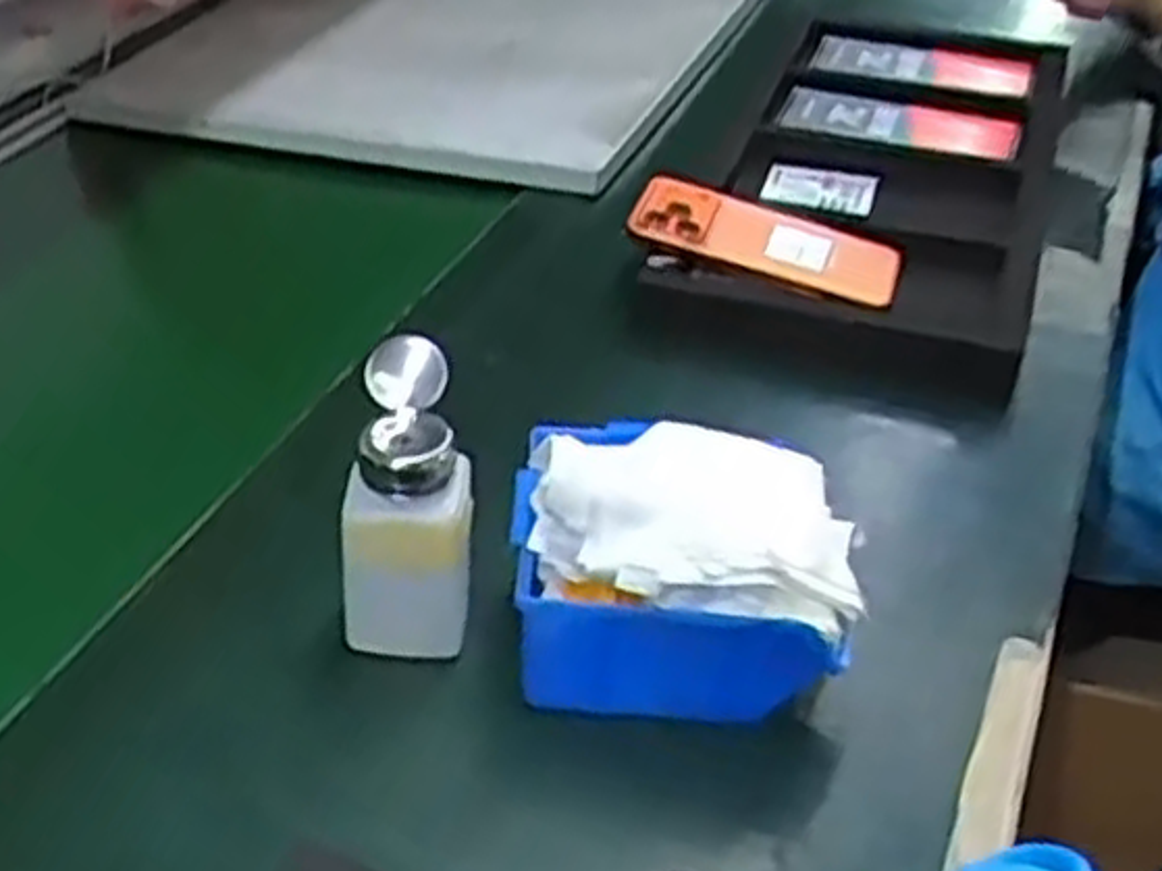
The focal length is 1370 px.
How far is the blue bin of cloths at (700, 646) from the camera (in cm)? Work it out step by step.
Edge pixels: (520, 642), (849, 644)
Physical size ~ 14.3 cm
Size in pixels = sqrt((849 - 520)**2 + (644 - 642)**2) = 329 px
Distance = focal length * physical size / size in pixels = 1370 * 14.3 / 329 = 59.5 cm
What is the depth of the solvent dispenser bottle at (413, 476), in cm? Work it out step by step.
Edge pixels: (415, 334), (399, 658)
Physical size ~ 14.1 cm
Size in pixels = sqrt((415 - 399)**2 + (658 - 334)**2) = 324 px
Distance = focal length * physical size / size in pixels = 1370 * 14.1 / 324 = 59.6 cm
